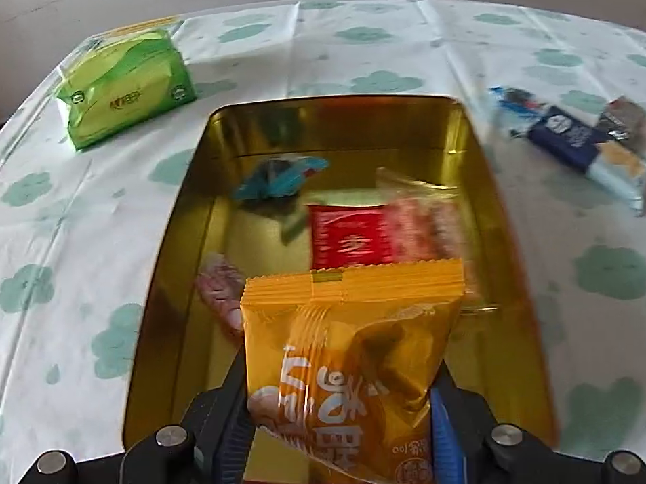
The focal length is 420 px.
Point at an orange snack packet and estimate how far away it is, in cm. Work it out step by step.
Location: (354, 360)
Opposite edges: (246, 355), (434, 377)
Size in the image = √((434 − 246)² + (377 − 355)²) = 189 px
Real size ≈ 4.5 cm
Depth = focal length × real size / size in the image = 420 × 4.5 / 189 = 10.0 cm
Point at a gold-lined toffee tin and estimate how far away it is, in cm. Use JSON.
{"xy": [181, 223], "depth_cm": 22.3}
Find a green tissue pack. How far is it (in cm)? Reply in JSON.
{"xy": [123, 87], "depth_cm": 33.2}
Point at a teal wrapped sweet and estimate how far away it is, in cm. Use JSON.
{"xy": [279, 175], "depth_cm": 26.2}
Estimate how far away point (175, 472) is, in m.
0.067
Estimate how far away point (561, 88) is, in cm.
37.3
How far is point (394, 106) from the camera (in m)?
0.277
